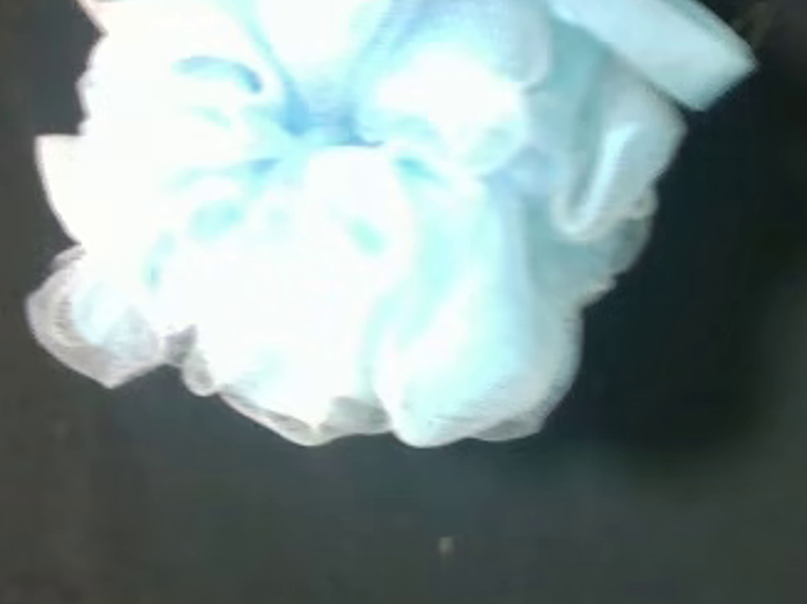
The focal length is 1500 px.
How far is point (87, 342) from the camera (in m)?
0.343
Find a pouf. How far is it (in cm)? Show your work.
Pixel: (367, 134)
Endpoints: (90, 58), (645, 243)
Span in the image = √((645 − 90)² + (243 − 58)²) = 585 px
Physical span ≈ 13.5 cm
Depth = focal length × physical span ÷ span in the image = 1500 × 13.5 ÷ 585 = 34.6 cm
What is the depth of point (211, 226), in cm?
32.5
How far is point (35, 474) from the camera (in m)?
0.420
